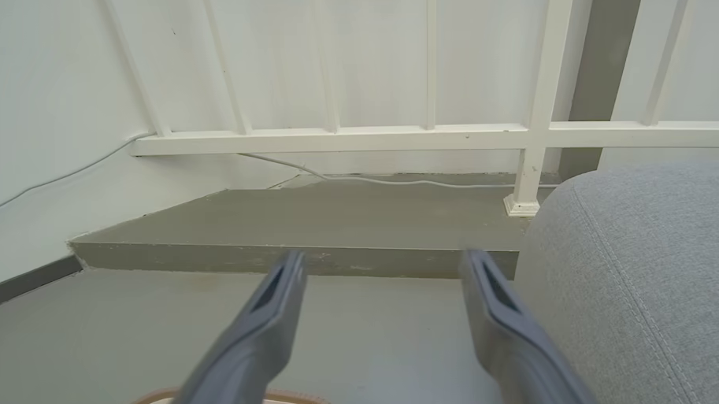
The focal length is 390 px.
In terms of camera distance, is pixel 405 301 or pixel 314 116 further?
pixel 314 116

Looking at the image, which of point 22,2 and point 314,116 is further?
point 314,116

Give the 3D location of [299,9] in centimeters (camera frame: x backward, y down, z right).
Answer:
(-91.3, -44.0, -13.5)

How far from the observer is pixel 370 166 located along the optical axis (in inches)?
41.86

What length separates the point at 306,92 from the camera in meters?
1.012

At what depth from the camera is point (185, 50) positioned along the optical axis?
878 millimetres

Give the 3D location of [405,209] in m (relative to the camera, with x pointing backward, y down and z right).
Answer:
(-0.873, 0.017, 0.105)

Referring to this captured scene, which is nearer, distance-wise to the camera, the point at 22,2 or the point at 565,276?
the point at 565,276

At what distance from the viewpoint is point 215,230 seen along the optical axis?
86.7 centimetres

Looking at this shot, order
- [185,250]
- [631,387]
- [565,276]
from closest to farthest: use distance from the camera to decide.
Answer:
[631,387] → [565,276] → [185,250]

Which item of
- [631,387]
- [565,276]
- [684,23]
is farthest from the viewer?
[684,23]

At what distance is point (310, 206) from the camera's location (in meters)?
0.925

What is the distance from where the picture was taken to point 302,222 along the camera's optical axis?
864 millimetres

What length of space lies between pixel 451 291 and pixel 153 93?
748 millimetres

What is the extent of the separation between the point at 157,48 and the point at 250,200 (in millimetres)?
382

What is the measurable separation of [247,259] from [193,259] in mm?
128

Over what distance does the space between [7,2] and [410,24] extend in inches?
30.17

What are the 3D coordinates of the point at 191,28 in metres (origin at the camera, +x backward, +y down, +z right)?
(-0.867, -0.377, -0.364)

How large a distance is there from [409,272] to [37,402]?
2.236 ft

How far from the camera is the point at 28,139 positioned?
767mm

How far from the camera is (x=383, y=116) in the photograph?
101.4 cm

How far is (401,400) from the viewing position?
554 millimetres

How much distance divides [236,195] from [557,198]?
786 millimetres
